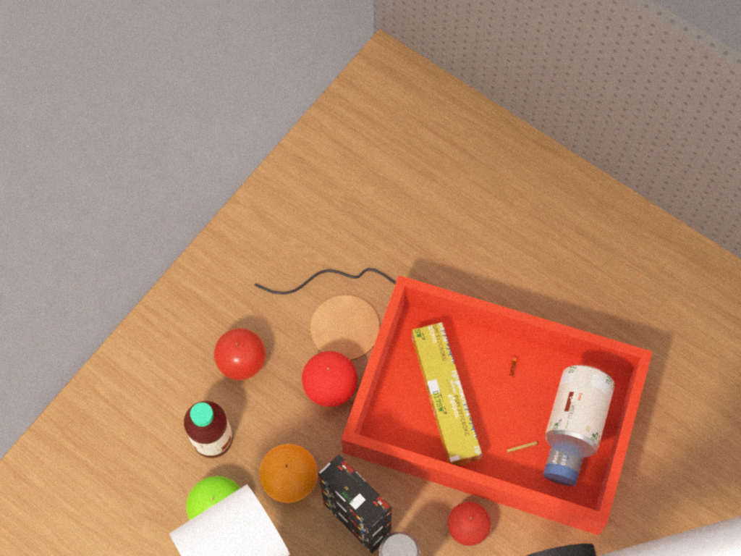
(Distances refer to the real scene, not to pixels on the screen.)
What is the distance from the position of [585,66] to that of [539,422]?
1.688 ft

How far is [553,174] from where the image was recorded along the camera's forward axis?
205.6 cm

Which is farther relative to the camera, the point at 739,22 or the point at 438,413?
the point at 739,22

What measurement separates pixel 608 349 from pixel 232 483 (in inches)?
22.29

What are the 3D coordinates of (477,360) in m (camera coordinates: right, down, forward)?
(0.158, 0.122, 1.937)

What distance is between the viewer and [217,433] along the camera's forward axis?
1.805 metres

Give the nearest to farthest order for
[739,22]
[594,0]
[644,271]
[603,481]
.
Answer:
[594,0] → [603,481] → [644,271] → [739,22]

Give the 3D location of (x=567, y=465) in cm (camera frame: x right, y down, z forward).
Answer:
(27.6, 26.2, 182.7)

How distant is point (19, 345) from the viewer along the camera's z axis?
291.8 centimetres

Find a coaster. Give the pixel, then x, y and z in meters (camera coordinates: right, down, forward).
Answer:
[345,326], at (-0.037, 0.073, 1.958)

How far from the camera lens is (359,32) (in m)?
3.222

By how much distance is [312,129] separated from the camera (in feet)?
6.859

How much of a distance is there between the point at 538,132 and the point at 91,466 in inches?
33.90

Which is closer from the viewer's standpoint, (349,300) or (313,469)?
(313,469)

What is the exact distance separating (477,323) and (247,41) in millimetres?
1498

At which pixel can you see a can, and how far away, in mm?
(579, 410), 1776 mm

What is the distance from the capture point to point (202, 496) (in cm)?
179.1

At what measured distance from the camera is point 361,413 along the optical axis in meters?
1.844

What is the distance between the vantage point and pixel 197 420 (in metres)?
1.777
